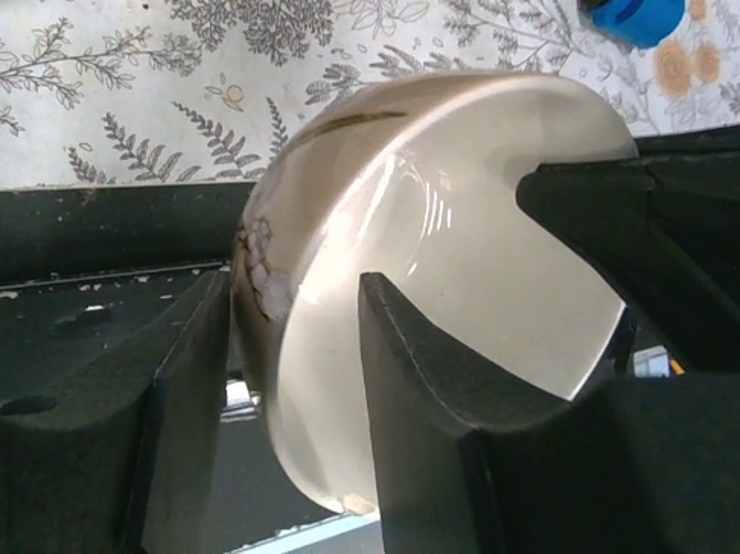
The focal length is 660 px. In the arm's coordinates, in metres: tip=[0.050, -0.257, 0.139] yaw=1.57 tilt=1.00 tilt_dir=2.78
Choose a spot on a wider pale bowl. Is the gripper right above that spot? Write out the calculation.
Wider pale bowl: at (448, 250)
Where the gripper would land: (141, 249)
Gap right in the image ≈ 0.069 m
Gap up in the image ≈ 0.003 m
Image right, in the arm's axes = (cos(yaw), sin(yaw)) = (cos(1.57), sin(1.57)) = (0.001, 1.000)
Image up, in the arm's axes = (-sin(yaw), cos(yaw)) = (-1.000, 0.001)
Move = gap right × image right + gap up × image up = 0.069 × (0.001, 1.000) + 0.003 × (-1.000, 0.001) = (-0.003, 0.069) m
New position = tip + move = (0.050, -0.257) + (-0.003, 0.069) = (0.047, -0.188) m
Distance to move = √((-0.003)² + 0.069²) = 0.069 m
Lined up (within 0.02 m)? 0.069 ≥ 0.02, so no
